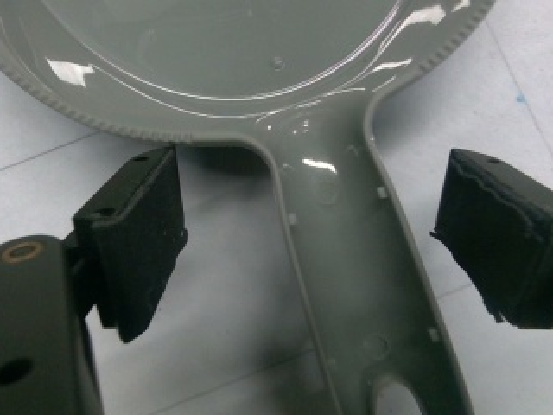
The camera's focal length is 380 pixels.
Query: How much distance separates the camera from the dustpan handle located at 344,251? Give it in mm. Number only.
Result: 96
Query: Compute the depth of the spot at pixel 311,90 in camera coordinates. Give it in mm. Number only.
Result: 112
Query: How far off is the spot at pixel 353,388 from whoever took this picture? Give it in mm. Number only.
Result: 90
Query: Work out how far the spot at pixel 346,300 is from the camera's viewpoint. Give it in mm. Number only.
Result: 94
Query: Does the spot at pixel 384,25 appear closer to the camera than the spot at pixel 484,287 in this picture?
Result: no
Query: Work out how far the spot at pixel 469,296 is from the camera's viewpoint. Give it in mm. Number only.
Result: 112
Query: need distance the dustpan handle located at 344,251 to the spot at pixel 180,211
Give it in mm. Number only.
Result: 45
Query: The spot at pixel 180,211 is how far from the camera? Give it in mm. Number only.
Result: 101
